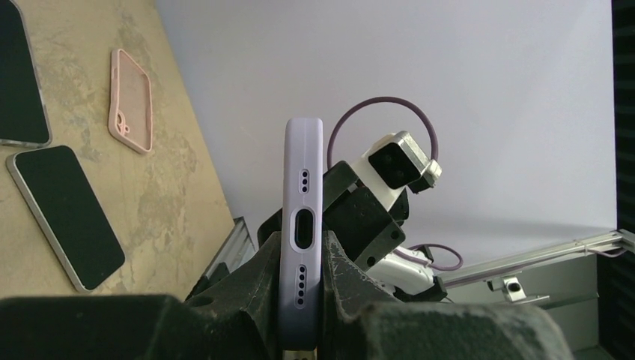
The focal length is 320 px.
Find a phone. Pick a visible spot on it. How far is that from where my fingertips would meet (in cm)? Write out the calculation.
Where the fingertips would meet: pixel (305, 237), depth: about 14.8 cm
Phone: pixel (45, 169), depth: about 30.6 cm
Forward = object depth - fingertip depth = 30.6 - 14.8 = 15.8 cm
Right of the fingertips: about -25.8 cm
Down from the fingertips: about -3.8 cm
Distance = sqrt(forward^2 + right^2 + down^2) = sqrt(15.8^2 + (-25.8)^2 + (-3.8)^2) = 30.5 cm
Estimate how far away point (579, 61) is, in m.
0.701
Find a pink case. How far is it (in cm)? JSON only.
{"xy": [131, 97], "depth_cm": 48.5}
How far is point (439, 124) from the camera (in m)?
0.746
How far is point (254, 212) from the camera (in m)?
0.814
